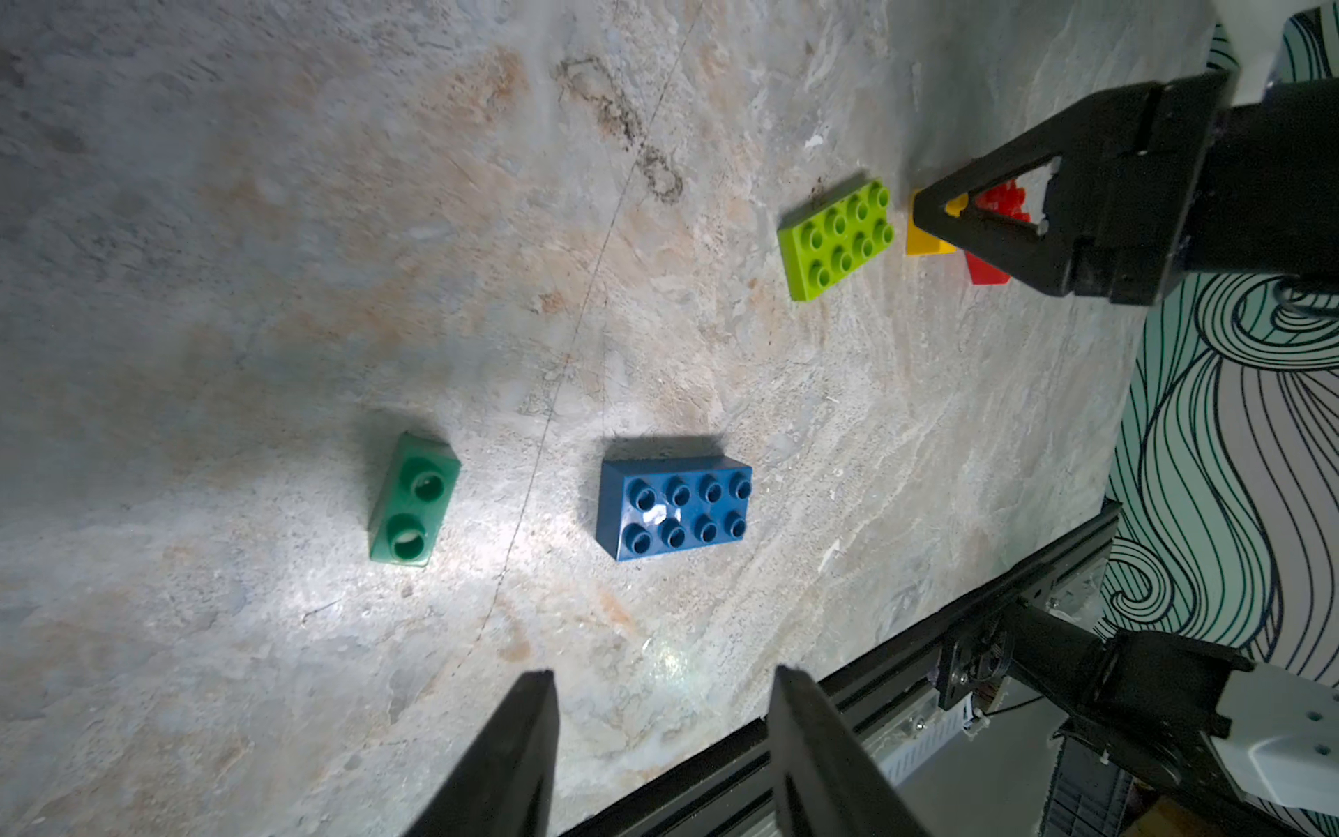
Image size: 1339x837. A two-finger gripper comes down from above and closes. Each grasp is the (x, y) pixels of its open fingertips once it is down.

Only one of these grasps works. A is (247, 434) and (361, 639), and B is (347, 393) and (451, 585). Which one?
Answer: B

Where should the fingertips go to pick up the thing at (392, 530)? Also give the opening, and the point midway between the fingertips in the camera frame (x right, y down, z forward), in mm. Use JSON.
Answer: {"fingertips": [[338, 477], [474, 506]], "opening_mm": 39, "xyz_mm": [-76, 19, 143]}

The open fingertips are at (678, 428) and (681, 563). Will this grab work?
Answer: Yes

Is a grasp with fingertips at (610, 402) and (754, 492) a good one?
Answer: No

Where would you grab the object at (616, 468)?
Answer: [[664, 561], [677, 431]]

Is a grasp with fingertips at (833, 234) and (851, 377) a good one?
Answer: No

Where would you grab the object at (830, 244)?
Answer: [[822, 176], [845, 294]]

